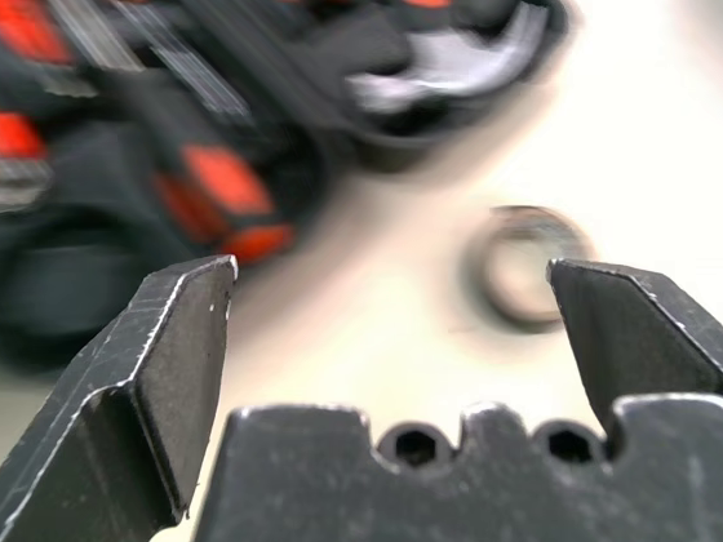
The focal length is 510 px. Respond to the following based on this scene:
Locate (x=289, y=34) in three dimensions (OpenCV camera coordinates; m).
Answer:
(-0.030, -0.101, 0.214)

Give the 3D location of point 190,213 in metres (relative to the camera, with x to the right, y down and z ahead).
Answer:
(-0.059, -0.020, 0.176)

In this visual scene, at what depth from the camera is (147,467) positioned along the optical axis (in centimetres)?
6.4

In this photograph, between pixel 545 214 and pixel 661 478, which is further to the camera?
pixel 545 214

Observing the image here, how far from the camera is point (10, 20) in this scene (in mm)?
192

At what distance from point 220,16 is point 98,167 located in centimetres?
8.1

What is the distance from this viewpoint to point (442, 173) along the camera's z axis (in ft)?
0.75

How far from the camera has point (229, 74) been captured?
0.20 metres

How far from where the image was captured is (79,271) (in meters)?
0.17

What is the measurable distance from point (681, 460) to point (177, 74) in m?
0.21

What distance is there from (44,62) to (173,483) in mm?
186

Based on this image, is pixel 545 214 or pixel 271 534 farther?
pixel 545 214

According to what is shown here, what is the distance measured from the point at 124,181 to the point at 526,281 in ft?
0.51

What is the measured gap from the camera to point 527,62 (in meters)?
0.23

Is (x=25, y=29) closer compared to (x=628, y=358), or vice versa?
(x=628, y=358)

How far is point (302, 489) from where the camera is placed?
0.148ft

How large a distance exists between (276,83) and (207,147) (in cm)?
3.8

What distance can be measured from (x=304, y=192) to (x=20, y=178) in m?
0.10

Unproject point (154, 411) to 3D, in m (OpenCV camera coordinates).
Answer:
(-0.025, 0.017, 0.062)

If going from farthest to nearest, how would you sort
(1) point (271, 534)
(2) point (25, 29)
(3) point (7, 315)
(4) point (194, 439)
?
(2) point (25, 29)
(3) point (7, 315)
(4) point (194, 439)
(1) point (271, 534)

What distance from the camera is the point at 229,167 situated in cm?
18.6

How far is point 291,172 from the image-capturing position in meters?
0.19

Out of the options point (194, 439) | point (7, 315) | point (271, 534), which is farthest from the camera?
point (7, 315)
